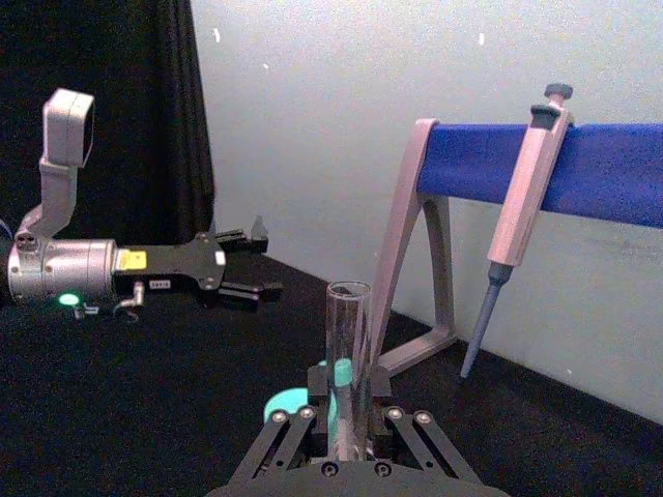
Estimate the distance between the camera and the spot at (115,170).
A: 145.6 cm B: 90.7 cm
B
Pick the nearer of the spot at (401,449) and the spot at (199,126).
A: the spot at (401,449) B: the spot at (199,126)
A
How far back from the lens is the tube @ (347,343)?
A: 2.8 cm B: 13.9 cm C: 8.2 cm D: 4.8 cm
B
What's the spatial distance between the spot at (199,126) and the tube @ (347,343)?
A: 91.9 cm B: 57.8 cm
A
From the camera, how far is the spot at (550,325)?
A: 44.5 cm B: 91.3 cm
A
How long would a straight line from the spot at (374,479) to the spot at (501,259) be?
A: 24.0 cm B: 14.4 cm
A
how far away is the spot at (401,449) from the spot at (550,325)
A: 38.6 cm B: 18.6 cm C: 167.1 cm D: 80.3 cm
A
Give the 3D distance separating the spot at (115,170) and the spot at (492,174).
A: 55.9 cm B: 127.0 cm C: 37.1 cm D: 84.2 cm
D
